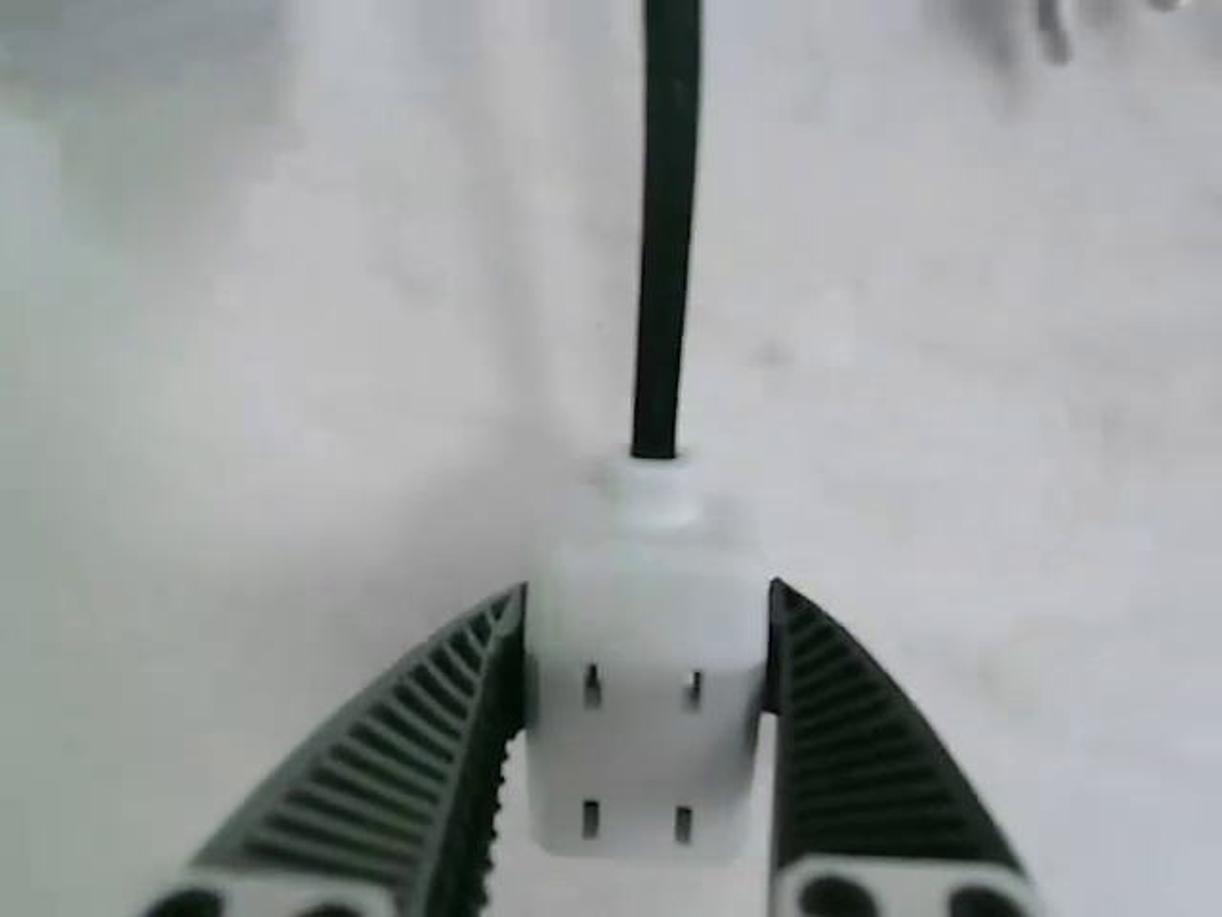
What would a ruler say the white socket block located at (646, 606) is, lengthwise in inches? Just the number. 2.1
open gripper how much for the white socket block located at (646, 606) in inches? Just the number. 1.2
